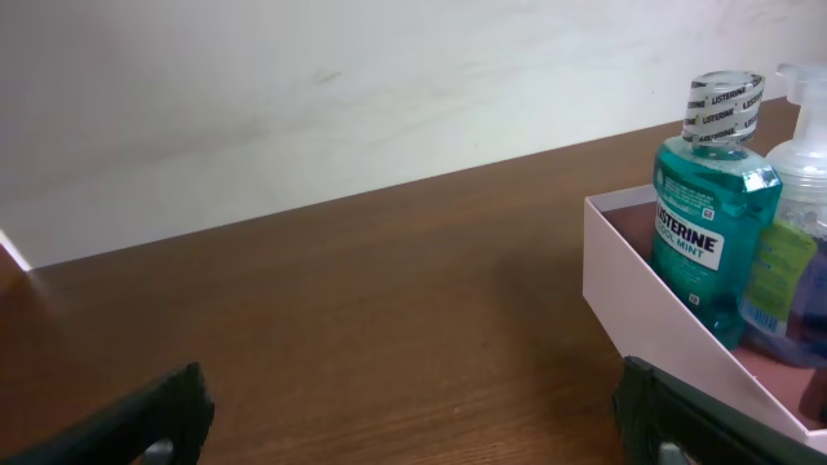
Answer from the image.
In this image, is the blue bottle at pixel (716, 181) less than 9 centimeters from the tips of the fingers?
nope

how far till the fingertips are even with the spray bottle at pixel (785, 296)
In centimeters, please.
12.8 centimeters

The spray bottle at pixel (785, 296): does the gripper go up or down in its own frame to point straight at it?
down

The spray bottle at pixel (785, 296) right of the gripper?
yep

